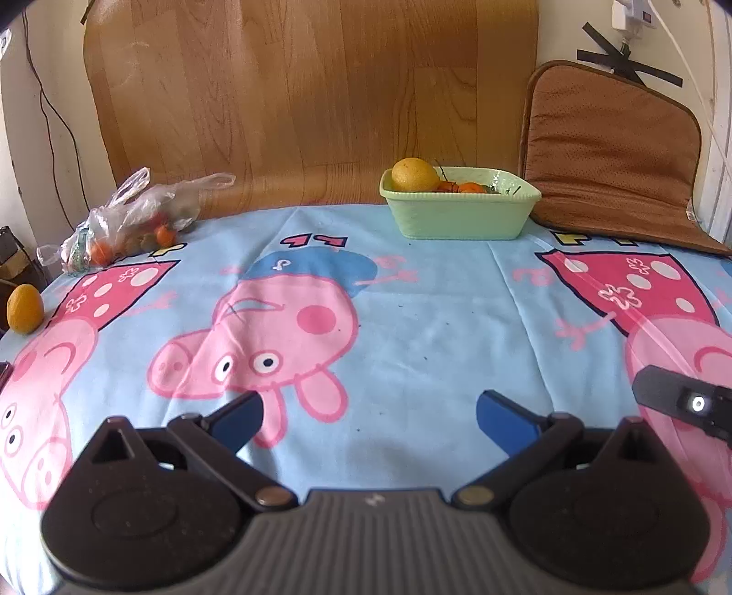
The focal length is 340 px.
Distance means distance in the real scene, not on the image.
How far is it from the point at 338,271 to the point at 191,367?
153 millimetres

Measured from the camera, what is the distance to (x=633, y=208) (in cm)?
41.3

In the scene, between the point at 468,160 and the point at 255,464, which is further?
the point at 468,160

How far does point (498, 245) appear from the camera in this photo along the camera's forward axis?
1.074ft

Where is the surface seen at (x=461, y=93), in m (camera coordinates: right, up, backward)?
(0.123, 0.313, -0.398)

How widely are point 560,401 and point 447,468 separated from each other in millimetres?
79

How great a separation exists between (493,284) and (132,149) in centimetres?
65.2

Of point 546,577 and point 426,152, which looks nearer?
point 546,577

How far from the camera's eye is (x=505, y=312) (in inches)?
9.43

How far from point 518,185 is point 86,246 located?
1.999 ft

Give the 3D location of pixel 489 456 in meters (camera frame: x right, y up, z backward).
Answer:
(0.057, -0.070, -0.153)

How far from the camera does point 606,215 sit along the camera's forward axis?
38.9 cm

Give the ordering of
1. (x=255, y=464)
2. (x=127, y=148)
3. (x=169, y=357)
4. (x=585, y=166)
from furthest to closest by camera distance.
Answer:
(x=127, y=148), (x=585, y=166), (x=169, y=357), (x=255, y=464)

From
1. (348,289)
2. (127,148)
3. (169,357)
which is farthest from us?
(127,148)

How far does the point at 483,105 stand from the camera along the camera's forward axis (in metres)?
0.408

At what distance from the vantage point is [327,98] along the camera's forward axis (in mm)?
413

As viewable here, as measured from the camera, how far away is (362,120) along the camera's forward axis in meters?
0.437

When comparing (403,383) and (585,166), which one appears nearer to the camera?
(403,383)

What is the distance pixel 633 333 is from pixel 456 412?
161 mm

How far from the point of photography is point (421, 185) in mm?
392

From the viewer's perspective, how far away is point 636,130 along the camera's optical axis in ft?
1.183

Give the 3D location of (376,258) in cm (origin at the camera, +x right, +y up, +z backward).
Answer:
(0.2, 5.2, -31.8)

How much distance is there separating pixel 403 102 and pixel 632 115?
367mm
